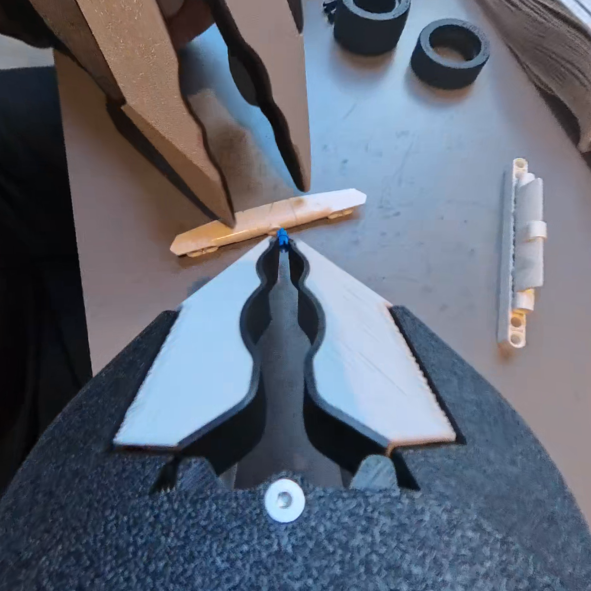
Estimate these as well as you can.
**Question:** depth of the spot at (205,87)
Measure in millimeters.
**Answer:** 200

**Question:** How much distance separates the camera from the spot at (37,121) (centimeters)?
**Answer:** 29.5

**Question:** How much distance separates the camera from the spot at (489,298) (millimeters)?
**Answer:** 171

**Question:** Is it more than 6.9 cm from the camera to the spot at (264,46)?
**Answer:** Yes.

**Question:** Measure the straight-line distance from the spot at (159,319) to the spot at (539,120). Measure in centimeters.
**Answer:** 23.9

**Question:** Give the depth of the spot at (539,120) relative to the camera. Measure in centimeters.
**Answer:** 20.4

